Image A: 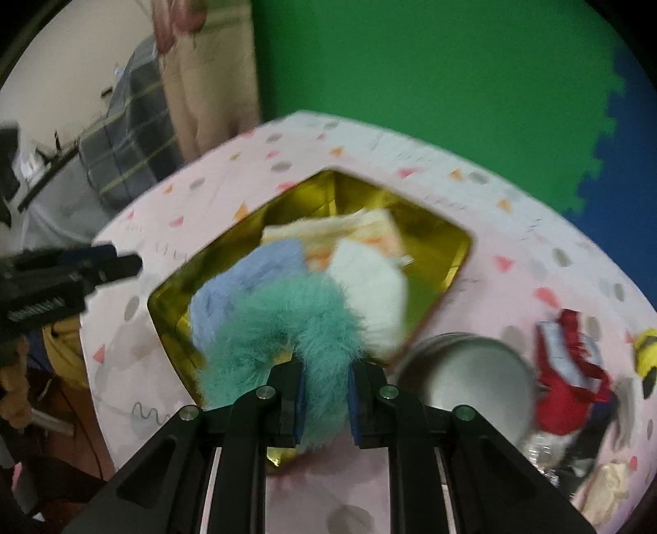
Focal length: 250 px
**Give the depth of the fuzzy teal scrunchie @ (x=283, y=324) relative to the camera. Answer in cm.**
10.3 cm

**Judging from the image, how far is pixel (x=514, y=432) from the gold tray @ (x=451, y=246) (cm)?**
16.6 cm

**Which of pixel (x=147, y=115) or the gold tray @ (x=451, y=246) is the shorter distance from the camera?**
the gold tray @ (x=451, y=246)

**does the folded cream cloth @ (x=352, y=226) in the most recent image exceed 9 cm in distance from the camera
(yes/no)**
yes

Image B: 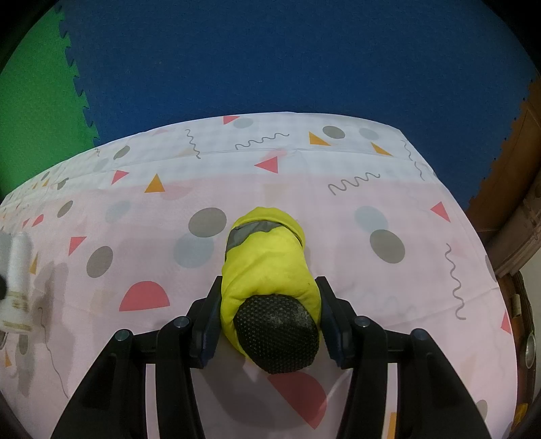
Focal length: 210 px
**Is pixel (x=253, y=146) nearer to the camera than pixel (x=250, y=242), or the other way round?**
pixel (x=250, y=242)

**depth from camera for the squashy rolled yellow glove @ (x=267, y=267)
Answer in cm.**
9.1 cm

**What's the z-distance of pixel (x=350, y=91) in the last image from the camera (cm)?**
25.4 cm

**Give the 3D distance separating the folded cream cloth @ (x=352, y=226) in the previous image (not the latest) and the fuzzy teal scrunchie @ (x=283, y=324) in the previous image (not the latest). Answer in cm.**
14.6 cm

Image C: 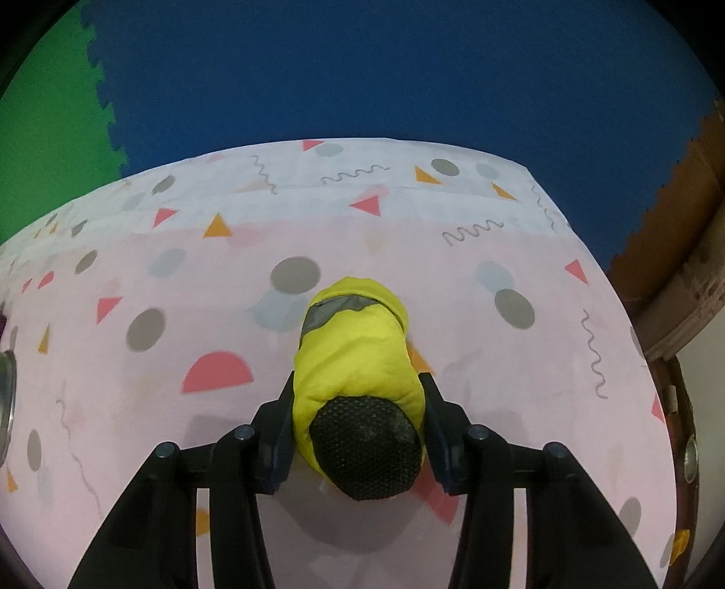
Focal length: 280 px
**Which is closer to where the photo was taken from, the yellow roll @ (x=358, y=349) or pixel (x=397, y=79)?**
the yellow roll @ (x=358, y=349)

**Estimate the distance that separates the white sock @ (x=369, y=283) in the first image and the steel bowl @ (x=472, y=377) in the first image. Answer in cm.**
9.7 cm

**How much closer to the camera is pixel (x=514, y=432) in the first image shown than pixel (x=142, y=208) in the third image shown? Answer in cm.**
10.8 cm

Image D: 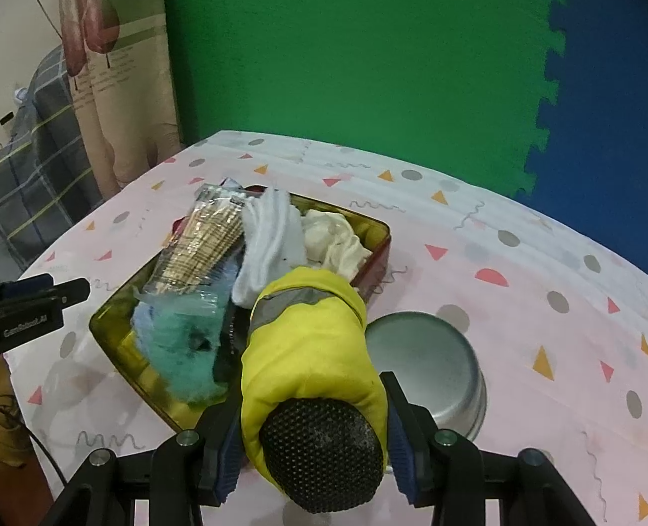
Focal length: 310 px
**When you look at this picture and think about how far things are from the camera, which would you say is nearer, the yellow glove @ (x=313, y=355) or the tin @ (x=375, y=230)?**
the yellow glove

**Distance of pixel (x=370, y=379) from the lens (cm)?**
9.0 cm

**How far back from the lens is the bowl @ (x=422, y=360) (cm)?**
18.3 cm

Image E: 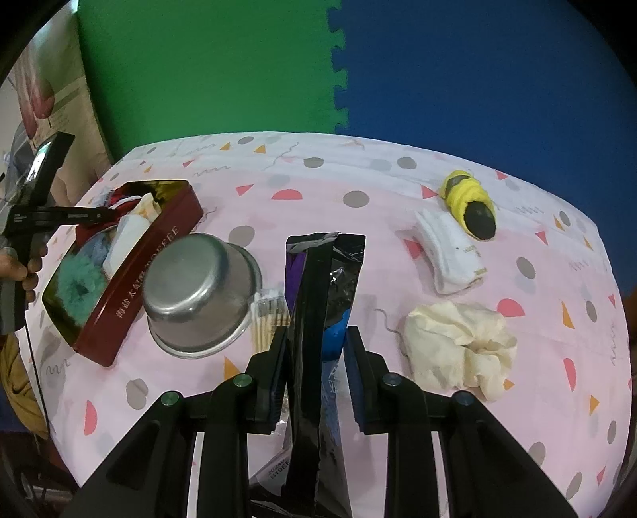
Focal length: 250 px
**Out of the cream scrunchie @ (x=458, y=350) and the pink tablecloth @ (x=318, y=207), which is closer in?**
the cream scrunchie

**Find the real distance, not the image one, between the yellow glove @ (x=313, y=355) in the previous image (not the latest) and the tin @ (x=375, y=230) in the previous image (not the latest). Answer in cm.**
21.0 cm

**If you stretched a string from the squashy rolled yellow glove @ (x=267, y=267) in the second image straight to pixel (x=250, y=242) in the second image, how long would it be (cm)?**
1.6 cm

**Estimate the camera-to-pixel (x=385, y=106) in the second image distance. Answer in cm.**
26.4 cm

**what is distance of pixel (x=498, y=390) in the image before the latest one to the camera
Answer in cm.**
20.1 cm

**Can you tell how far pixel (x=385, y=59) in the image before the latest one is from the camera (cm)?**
39.5 cm

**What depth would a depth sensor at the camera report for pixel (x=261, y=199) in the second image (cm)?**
17.2 cm

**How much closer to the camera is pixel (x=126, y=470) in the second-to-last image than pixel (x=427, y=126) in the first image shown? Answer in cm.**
30.8 cm

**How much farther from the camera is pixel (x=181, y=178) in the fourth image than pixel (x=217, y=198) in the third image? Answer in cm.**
26.9 cm

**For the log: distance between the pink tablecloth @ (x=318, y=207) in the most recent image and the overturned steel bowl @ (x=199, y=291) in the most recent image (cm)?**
16.4 cm

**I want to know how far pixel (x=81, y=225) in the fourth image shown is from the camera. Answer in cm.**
42.2 cm

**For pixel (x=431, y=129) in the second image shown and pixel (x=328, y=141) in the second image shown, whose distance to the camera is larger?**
pixel (x=431, y=129) in the second image shown

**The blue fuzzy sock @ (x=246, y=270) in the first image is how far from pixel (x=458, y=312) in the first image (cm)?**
18.1 cm

